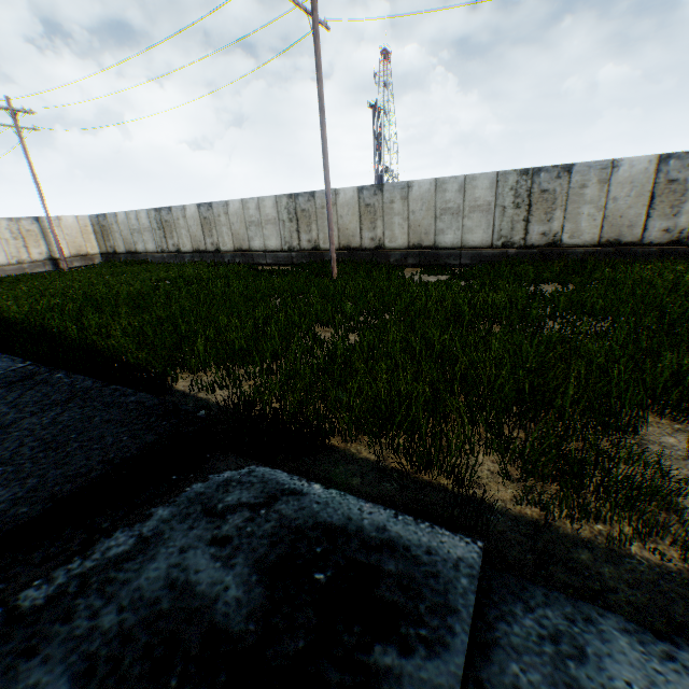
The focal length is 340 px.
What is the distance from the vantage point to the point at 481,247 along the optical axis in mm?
14758

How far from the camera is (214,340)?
24.7ft

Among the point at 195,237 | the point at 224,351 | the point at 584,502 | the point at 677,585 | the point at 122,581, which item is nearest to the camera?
the point at 122,581

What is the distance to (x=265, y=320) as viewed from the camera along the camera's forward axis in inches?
331

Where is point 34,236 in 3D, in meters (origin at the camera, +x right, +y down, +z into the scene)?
(-21.52, -7.52, 23.95)

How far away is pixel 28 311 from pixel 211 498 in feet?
37.1

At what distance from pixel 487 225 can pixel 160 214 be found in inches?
808

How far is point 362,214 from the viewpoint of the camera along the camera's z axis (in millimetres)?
16688

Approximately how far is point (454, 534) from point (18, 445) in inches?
166

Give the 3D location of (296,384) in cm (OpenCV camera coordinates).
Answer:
(-73, 61, 525)

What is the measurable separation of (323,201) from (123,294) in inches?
394

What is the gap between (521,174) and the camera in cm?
1326

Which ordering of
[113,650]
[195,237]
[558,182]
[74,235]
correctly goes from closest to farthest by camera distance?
[113,650] → [558,182] → [195,237] → [74,235]

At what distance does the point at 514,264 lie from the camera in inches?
523

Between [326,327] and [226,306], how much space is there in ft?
12.4

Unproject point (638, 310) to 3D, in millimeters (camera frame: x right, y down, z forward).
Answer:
(6046, -696, 7074)

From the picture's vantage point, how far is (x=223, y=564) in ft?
7.75

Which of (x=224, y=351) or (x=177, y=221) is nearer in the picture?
(x=224, y=351)

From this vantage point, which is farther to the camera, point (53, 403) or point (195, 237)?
point (195, 237)

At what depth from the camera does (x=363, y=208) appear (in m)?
16.5

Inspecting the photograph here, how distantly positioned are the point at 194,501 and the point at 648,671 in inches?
128

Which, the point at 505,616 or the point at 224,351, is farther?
the point at 224,351

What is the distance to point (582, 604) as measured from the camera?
93.7 inches
